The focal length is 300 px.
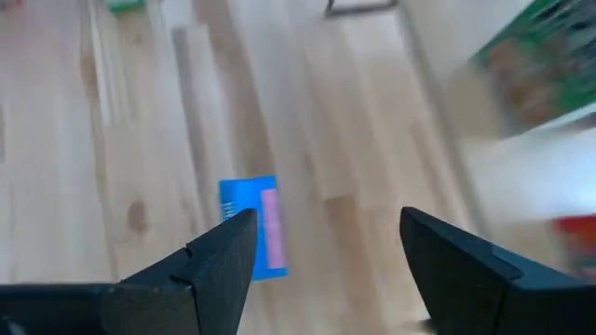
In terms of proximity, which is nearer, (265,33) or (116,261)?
(116,261)

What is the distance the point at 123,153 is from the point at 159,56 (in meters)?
0.126

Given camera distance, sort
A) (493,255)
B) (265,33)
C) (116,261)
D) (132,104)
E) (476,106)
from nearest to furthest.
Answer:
(493,255) → (476,106) → (116,261) → (132,104) → (265,33)

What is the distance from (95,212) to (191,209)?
0.317 ft

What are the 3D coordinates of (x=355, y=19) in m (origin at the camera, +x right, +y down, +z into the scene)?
(0.071, -0.205, 0.414)

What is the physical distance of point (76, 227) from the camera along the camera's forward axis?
1.000 feet

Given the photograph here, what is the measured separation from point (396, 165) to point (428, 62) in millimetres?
158

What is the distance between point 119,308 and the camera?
40mm

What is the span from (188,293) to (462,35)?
272 millimetres

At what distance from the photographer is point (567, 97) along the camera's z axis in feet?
0.572

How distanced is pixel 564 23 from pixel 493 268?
183 millimetres

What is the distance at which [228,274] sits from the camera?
7.7 cm

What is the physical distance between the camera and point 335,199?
347mm

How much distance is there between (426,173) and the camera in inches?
14.57

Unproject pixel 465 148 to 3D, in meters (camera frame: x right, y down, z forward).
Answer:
(0.117, -0.014, 0.218)

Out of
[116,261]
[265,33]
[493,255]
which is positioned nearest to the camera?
[493,255]

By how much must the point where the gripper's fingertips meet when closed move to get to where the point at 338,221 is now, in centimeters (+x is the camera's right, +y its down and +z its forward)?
(2.9, 4.2, 23.3)

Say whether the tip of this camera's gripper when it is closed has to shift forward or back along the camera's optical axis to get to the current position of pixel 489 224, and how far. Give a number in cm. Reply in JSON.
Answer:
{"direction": "forward", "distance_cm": 9.7}

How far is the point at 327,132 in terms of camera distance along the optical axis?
0.366 m

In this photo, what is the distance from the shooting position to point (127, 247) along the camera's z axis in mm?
307

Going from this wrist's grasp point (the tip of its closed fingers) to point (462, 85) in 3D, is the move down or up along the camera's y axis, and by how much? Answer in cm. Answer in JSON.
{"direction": "up", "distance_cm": 8.2}

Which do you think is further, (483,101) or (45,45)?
(45,45)

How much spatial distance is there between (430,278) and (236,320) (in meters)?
0.056

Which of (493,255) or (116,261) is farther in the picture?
(116,261)

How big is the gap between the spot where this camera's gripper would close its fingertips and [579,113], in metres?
0.174

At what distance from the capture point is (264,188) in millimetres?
214

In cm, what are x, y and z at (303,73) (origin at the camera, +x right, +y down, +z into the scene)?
(-0.1, -12.0, 38.2)
